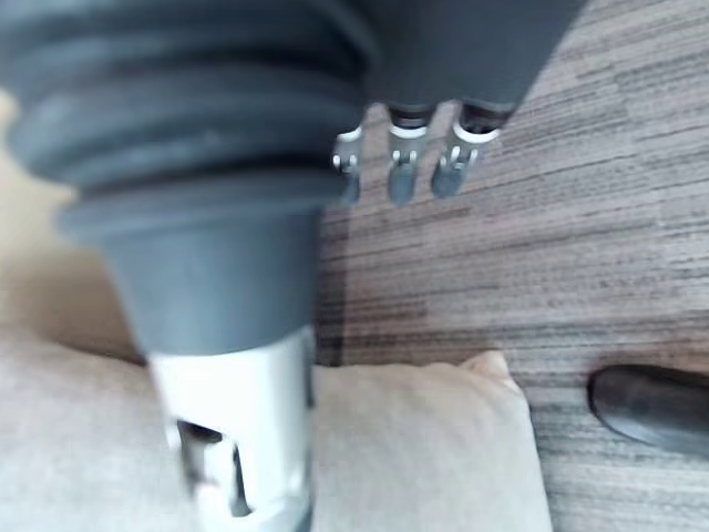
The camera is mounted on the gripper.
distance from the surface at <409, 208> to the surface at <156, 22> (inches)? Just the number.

17

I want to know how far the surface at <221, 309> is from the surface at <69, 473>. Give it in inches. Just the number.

3

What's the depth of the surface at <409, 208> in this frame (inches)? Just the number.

18

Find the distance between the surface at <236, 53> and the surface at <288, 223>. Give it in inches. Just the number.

1

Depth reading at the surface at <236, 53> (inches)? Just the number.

2

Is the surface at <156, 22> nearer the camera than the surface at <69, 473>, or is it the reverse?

surface at <156, 22>

